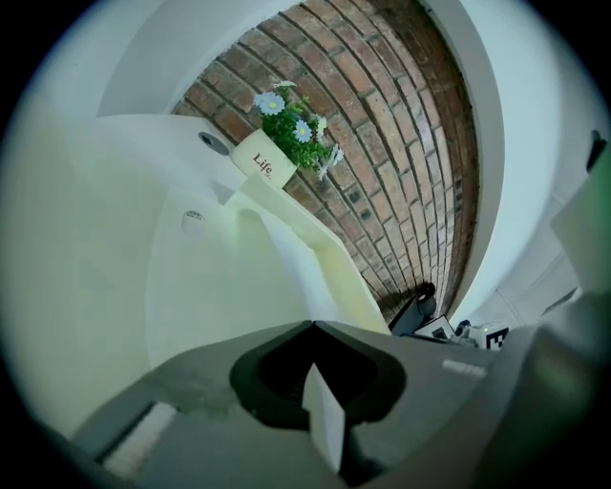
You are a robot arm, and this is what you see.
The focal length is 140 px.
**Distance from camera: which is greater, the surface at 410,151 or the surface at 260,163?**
Probably the surface at 410,151.

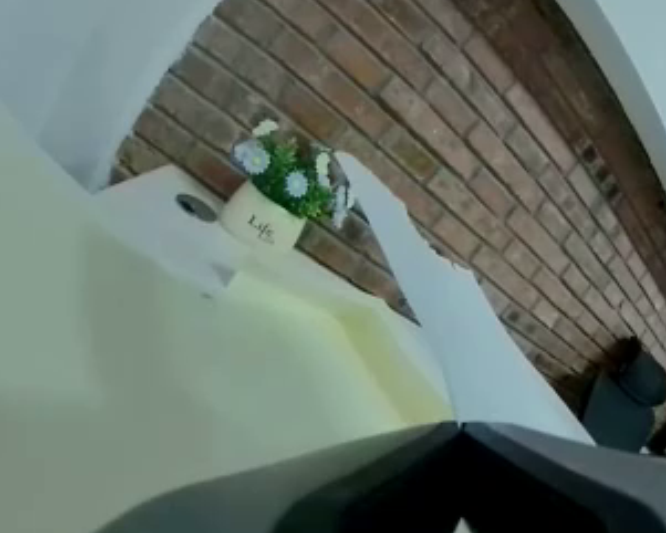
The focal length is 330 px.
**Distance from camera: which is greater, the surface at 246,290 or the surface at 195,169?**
Probably the surface at 195,169.

